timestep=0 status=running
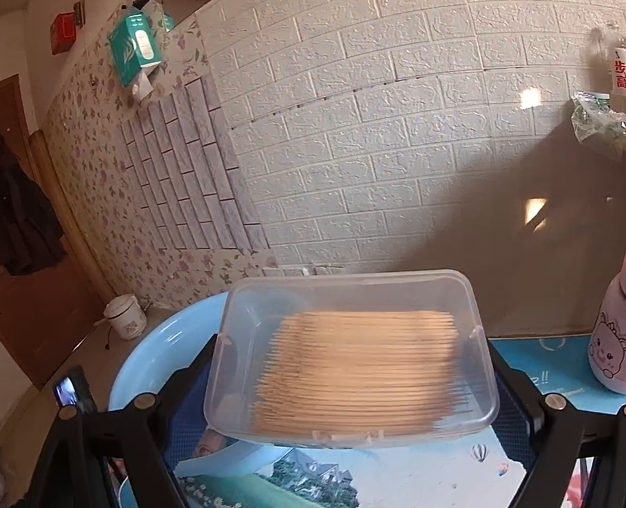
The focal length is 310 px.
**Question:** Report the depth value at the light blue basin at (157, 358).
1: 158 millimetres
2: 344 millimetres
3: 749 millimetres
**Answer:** 2: 344 millimetres

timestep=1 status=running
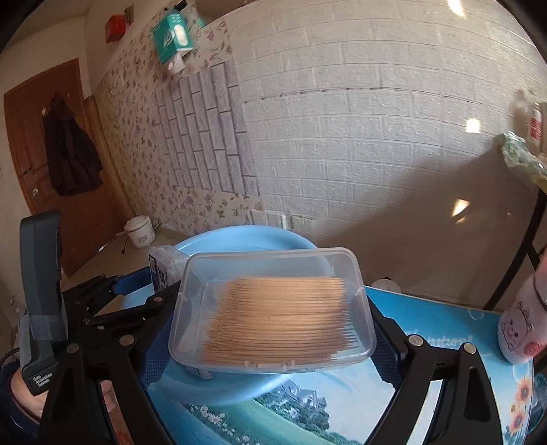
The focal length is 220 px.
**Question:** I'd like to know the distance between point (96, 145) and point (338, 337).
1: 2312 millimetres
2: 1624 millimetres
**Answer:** 1: 2312 millimetres

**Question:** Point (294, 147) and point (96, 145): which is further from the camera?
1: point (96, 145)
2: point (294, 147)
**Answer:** 1: point (96, 145)

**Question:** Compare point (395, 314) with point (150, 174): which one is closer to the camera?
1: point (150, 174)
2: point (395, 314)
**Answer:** 2: point (395, 314)

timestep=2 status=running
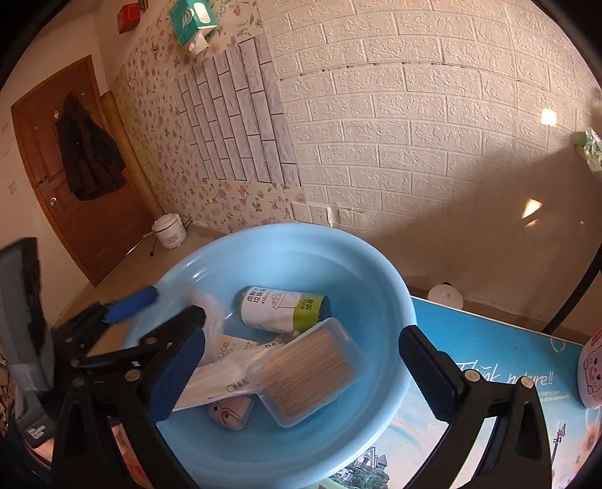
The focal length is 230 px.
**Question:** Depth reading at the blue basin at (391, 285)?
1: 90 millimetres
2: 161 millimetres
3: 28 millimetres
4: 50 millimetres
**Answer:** 2: 161 millimetres

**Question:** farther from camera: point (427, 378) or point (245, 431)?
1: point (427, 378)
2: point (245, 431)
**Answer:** 2: point (245, 431)

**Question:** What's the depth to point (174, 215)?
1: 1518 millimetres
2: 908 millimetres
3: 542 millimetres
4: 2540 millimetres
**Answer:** 1: 1518 millimetres

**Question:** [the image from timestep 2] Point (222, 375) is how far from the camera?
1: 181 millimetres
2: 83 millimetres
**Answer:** 1: 181 millimetres

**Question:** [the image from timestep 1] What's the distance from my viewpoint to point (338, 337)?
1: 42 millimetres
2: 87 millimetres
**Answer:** 2: 87 millimetres

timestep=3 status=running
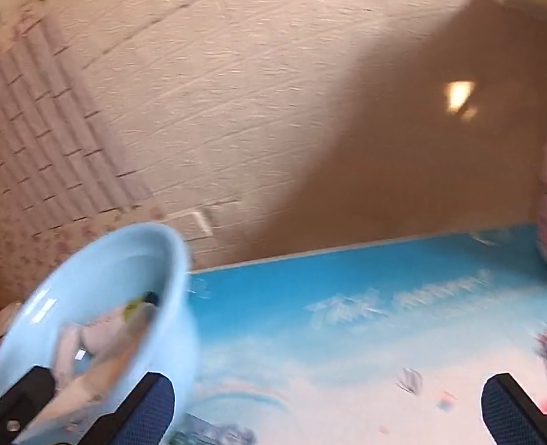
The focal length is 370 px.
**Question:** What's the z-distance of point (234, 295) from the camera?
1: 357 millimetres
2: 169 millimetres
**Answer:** 1: 357 millimetres

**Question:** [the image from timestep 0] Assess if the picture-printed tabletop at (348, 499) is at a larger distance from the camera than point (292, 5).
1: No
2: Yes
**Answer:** 1: No

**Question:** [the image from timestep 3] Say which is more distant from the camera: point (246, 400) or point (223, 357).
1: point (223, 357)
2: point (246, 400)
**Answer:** 1: point (223, 357)

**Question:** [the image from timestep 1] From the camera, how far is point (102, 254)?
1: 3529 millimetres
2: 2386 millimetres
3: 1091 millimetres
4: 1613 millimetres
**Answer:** 4: 1613 millimetres

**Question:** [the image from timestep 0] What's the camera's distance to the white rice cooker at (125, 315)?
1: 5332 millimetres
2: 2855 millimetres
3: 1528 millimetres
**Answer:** 3: 1528 millimetres

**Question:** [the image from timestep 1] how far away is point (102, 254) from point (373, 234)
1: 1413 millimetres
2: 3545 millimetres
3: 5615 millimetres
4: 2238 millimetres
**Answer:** 4: 2238 millimetres

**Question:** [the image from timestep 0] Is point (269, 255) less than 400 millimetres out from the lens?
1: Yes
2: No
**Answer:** 2: No

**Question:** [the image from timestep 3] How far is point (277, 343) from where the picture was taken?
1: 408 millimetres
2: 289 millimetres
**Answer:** 2: 289 millimetres

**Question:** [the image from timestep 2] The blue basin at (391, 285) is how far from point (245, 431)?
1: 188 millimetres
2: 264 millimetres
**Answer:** 1: 188 millimetres

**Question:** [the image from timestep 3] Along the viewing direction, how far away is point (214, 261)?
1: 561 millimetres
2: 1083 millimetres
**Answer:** 2: 1083 millimetres

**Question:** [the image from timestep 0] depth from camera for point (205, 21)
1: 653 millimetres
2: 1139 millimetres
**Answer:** 1: 653 millimetres

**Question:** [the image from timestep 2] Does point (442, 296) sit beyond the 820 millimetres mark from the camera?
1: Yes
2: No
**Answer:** 2: No

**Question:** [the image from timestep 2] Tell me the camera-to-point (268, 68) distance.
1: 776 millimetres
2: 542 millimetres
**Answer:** 2: 542 millimetres

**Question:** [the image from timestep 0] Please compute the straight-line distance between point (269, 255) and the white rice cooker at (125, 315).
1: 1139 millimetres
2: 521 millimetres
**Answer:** 1: 1139 millimetres

